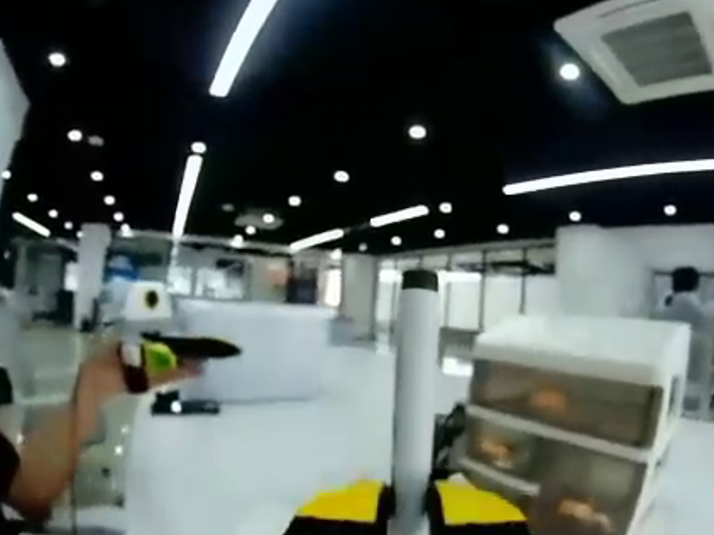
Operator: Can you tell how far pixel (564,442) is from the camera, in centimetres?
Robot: ~26.8 centimetres
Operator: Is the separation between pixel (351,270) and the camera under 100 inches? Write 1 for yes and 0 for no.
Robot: 0
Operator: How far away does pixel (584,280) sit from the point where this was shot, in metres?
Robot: ~4.487 metres
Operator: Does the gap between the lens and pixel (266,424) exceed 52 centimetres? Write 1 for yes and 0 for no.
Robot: 1
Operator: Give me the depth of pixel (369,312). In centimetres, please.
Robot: ~561.9 centimetres
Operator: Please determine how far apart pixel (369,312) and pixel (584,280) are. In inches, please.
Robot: ~131.9 inches
